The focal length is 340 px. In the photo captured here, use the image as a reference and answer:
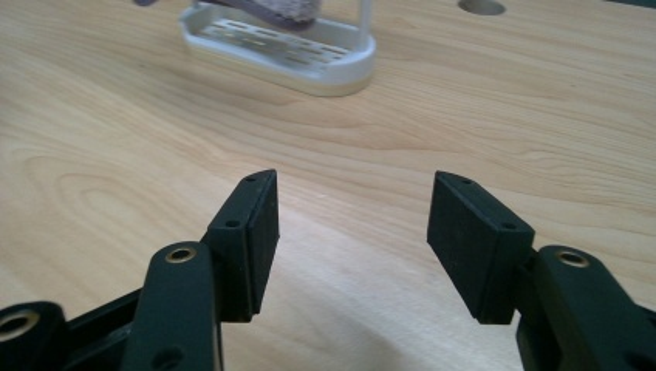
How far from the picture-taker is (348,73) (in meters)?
0.228

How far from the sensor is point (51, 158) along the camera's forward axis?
0.640ft

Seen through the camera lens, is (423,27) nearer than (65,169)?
No

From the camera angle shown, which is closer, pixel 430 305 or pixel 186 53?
pixel 430 305

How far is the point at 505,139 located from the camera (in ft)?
0.689

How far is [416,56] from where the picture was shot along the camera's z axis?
11.05 inches

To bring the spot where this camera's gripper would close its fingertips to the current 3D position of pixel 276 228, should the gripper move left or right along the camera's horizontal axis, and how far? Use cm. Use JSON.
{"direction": "left", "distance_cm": 2.4}

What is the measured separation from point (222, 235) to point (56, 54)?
1.035ft

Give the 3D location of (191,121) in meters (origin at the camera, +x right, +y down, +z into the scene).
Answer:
(-0.089, -0.042, 0.219)

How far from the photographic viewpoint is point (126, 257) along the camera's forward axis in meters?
0.152

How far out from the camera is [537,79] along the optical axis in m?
0.259

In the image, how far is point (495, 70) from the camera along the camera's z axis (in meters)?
0.268

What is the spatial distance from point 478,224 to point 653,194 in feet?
0.575

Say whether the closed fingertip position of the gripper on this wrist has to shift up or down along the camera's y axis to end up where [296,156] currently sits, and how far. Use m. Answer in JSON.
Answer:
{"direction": "up", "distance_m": 0.023}

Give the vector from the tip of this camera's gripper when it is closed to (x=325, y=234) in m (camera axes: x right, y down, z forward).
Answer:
(-0.010, 0.017, 0.049)

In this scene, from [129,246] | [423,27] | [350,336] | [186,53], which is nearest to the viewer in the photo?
[350,336]

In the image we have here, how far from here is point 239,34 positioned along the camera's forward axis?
28.0cm

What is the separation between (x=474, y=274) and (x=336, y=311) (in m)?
0.071

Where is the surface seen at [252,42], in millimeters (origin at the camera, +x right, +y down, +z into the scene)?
(-60, -115, 270)

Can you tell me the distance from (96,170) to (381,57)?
0.721ft

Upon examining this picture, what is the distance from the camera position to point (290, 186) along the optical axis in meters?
0.182

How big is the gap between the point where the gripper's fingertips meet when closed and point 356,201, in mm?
63

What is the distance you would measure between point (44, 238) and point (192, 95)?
0.127 meters

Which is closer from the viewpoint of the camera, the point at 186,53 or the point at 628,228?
the point at 628,228

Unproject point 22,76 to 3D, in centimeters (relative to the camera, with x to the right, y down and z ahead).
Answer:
(-23.4, -8.4, 25.7)

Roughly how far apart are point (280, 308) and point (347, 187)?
0.072 m

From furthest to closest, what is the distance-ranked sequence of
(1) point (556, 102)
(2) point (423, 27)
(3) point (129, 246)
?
1. (2) point (423, 27)
2. (1) point (556, 102)
3. (3) point (129, 246)
